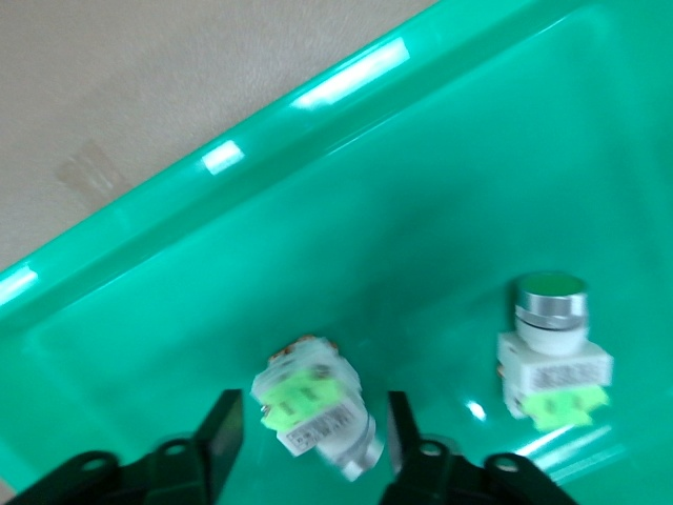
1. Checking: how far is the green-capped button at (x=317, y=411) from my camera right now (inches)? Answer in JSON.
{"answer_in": 6.7}
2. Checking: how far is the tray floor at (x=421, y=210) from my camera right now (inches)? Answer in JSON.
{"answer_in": 6.8}
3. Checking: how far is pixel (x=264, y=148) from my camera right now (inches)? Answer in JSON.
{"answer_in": 5.7}
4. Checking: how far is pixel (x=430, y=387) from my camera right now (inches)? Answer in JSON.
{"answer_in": 8.1}
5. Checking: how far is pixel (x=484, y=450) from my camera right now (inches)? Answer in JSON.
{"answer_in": 8.7}
